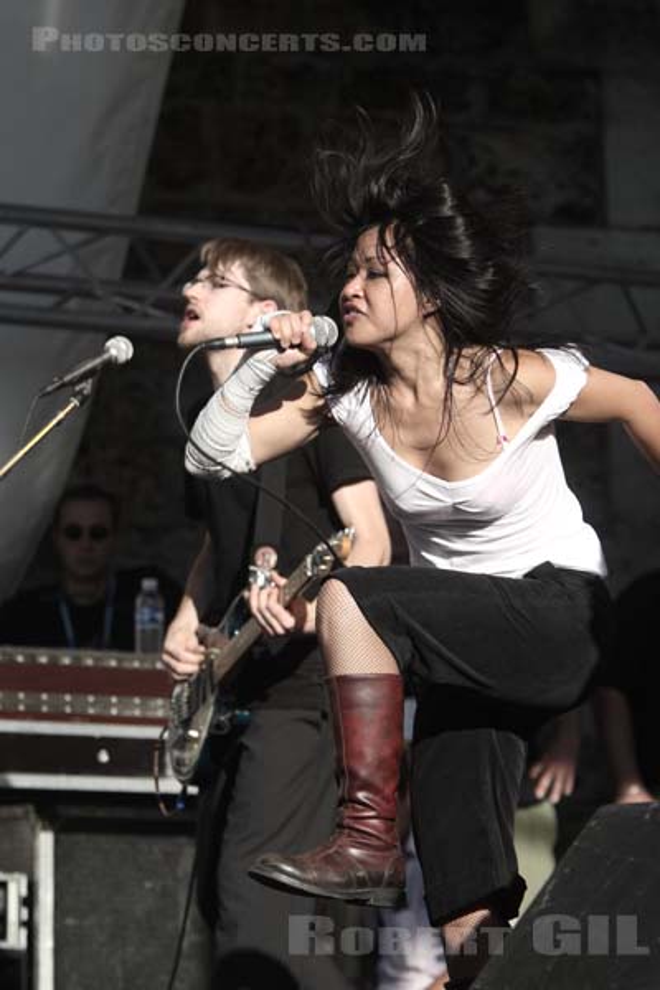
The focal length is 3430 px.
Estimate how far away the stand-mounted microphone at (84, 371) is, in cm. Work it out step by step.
Edges: (41, 392), (134, 347)
Actual size across the line of sight: about 20.5 cm
Size in the image = sqrt((134 - 41)^2 + (392 - 347)^2) = 103 px
Distance = focal length * actual size / size in the image = 3430 * 20.5 / 103 = 682.7 cm
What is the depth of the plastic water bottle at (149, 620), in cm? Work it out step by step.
Edges: (149, 577), (149, 654)
Actual size across the line of sight: about 26.2 cm
Size in the image = 654 - 577 = 77 px
Distance = focal length * actual size / size in the image = 3430 * 26.2 / 77 = 1167.1 cm
